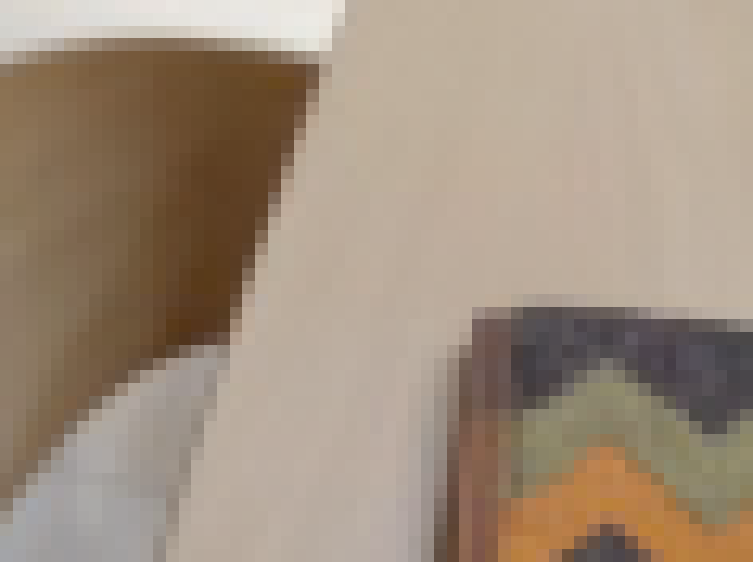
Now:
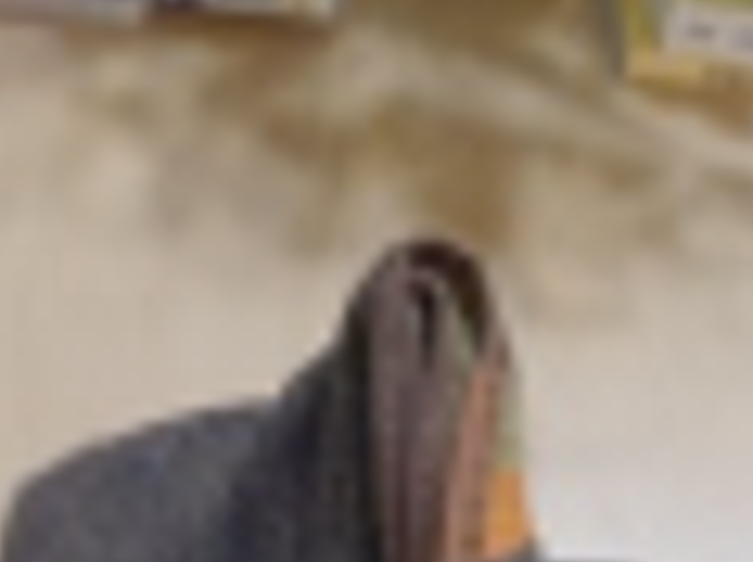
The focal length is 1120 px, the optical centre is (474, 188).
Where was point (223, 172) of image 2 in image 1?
out of view
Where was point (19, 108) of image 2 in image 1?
out of view
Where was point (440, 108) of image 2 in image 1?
out of view
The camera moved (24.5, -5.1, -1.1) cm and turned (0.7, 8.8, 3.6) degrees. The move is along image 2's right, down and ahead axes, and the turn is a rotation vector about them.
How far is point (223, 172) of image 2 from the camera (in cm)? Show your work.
In image 1: out of view, so can't triangulate
Depth ≈ 40.2 cm
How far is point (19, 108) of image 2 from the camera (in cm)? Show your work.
In image 1: out of view, so can't triangulate
Depth ≈ 40.9 cm
